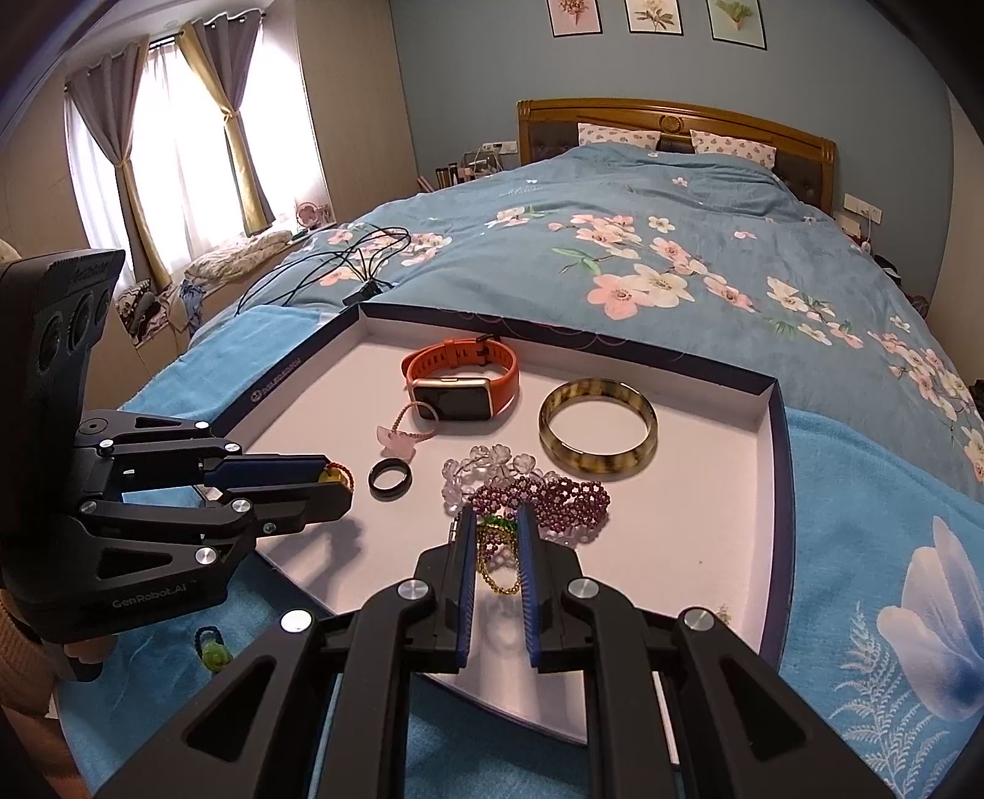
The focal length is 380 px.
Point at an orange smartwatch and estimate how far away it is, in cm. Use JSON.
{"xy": [456, 397], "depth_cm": 19.7}
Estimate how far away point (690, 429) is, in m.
0.19
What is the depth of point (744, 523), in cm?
14.1
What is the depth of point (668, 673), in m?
0.06
